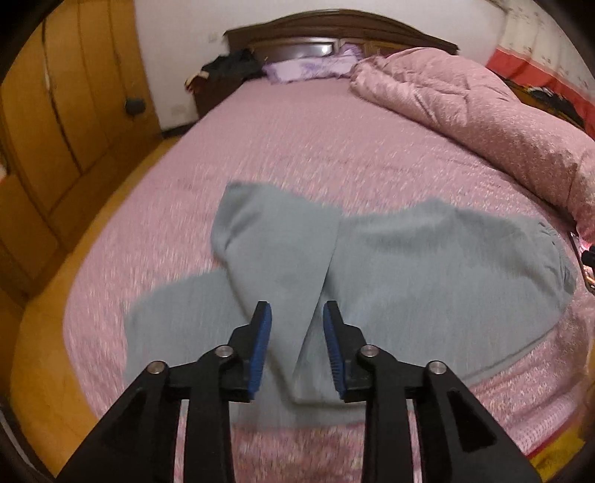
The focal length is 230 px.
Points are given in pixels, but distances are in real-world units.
Can you estimate how far the spot at pixel (235, 253) is from the spot at pixel (288, 176)? ~7.0 inches
Is there a lilac pillow in view? Reply YES or NO. YES
pink bed visible? Reply YES or NO. YES
Tell me how far into the scene the spot at pixel (351, 424) sits, measured from the camera. ~5.5 inches
